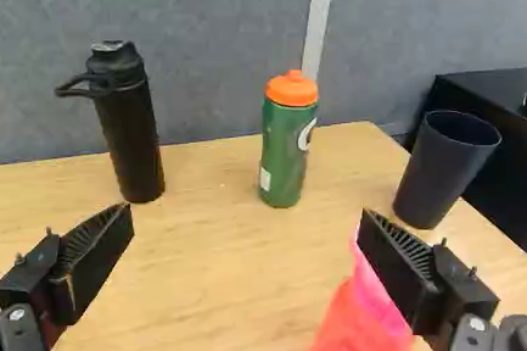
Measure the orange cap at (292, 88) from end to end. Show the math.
Physical size ~ 6.6 cm
Edges: (267, 88), (317, 88)
Size in the image = 317 - 267 = 50 px
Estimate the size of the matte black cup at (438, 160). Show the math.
Physical size ~ 18.1 cm
Edges: (398, 215), (472, 115)
Size in the image = sqrt((472 - 398)**2 + (215 - 115)**2) = 124 px
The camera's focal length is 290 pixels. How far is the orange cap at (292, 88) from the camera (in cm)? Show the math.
Depth = focal length * physical size / size in the image = 290 * 6.6 / 50 = 38.3 cm
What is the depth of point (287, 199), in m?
0.468
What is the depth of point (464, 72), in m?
0.762
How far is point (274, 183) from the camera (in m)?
0.451
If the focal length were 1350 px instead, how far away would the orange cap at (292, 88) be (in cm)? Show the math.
Depth = focal length * physical size / size in the image = 1350 * 6.6 / 50 = 178.2 cm
